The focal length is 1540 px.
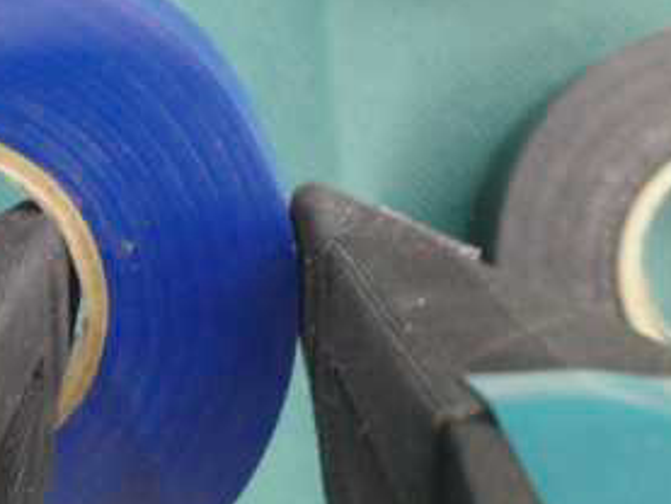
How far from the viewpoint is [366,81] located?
0.756 feet

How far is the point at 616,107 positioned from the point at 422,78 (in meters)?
0.030

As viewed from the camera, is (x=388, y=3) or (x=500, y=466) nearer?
(x=500, y=466)

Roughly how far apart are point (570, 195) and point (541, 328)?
4.26 inches

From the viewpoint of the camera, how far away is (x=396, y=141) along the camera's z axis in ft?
0.757

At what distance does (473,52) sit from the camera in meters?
0.233

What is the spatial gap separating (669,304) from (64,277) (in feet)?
0.401

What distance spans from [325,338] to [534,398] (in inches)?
2.14

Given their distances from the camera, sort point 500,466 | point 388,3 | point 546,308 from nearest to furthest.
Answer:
point 500,466 → point 546,308 → point 388,3

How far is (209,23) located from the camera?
0.227m

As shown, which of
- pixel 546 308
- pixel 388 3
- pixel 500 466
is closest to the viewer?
pixel 500 466

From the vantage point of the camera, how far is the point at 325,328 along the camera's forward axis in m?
0.137

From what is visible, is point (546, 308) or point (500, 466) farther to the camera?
point (546, 308)

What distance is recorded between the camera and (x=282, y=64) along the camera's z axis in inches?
8.99

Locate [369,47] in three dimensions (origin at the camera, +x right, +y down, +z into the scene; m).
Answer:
(0.005, -0.030, 0.231)

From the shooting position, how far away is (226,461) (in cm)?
14.4

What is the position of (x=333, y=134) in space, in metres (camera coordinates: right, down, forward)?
(0.000, -0.017, 0.229)

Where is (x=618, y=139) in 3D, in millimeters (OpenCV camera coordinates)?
(38, -15, 217)

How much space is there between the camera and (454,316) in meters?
0.110

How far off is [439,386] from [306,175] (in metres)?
0.135

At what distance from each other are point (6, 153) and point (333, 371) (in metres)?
0.034

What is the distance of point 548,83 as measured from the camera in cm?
23.5
